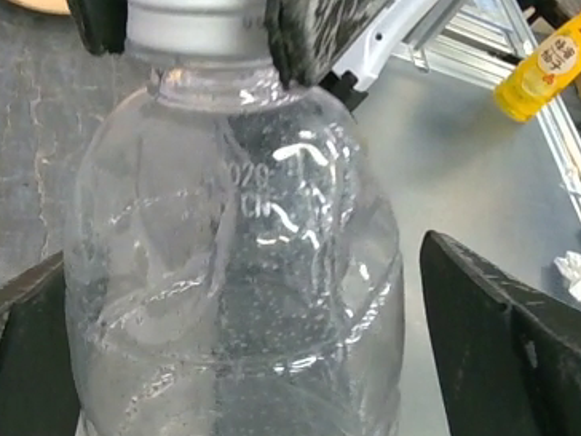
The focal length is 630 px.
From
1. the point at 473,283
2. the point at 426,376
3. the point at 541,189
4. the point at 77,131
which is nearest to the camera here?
the point at 473,283

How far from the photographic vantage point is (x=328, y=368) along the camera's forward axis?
104 mm

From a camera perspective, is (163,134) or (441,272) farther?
(441,272)

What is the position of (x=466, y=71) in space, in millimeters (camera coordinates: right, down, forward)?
(256, -214, 900)

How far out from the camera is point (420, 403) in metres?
0.55

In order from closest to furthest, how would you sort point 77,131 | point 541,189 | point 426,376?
1. point 77,131
2. point 426,376
3. point 541,189

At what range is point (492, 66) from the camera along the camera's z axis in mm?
940

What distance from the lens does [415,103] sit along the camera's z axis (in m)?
0.80

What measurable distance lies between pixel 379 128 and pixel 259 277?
2.150ft

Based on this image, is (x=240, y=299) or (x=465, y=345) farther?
(x=465, y=345)

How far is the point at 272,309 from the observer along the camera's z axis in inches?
3.85

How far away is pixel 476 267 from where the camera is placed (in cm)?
12.1

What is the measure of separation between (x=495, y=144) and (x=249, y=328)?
79.1cm

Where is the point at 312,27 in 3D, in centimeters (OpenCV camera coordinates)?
(0.3, -2.5, 8.0)

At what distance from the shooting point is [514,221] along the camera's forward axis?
75.6 centimetres

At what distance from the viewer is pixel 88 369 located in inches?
4.29

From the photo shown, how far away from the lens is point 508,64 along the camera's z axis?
96.6cm

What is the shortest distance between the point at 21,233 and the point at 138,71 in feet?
0.72

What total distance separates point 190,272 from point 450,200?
65.5 centimetres

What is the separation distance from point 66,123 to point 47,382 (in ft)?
1.52

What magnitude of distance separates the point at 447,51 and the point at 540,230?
0.983 ft

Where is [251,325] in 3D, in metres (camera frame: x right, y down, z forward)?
(-0.006, 0.016, 0.098)
